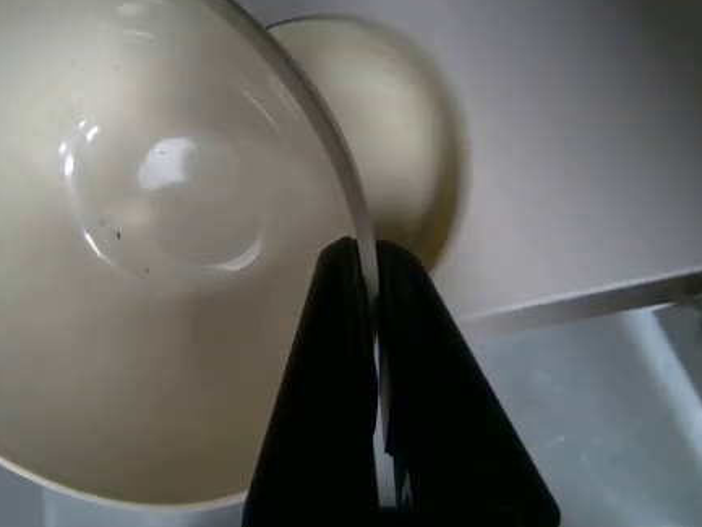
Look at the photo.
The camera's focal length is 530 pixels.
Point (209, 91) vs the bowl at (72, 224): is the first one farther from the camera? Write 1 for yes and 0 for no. 0
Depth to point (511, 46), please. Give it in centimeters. 24.2 cm
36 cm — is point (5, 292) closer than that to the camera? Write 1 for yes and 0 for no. 1
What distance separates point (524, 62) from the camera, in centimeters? 23.8 cm
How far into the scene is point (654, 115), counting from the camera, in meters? 0.216 m
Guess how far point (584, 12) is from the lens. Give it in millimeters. 233 mm
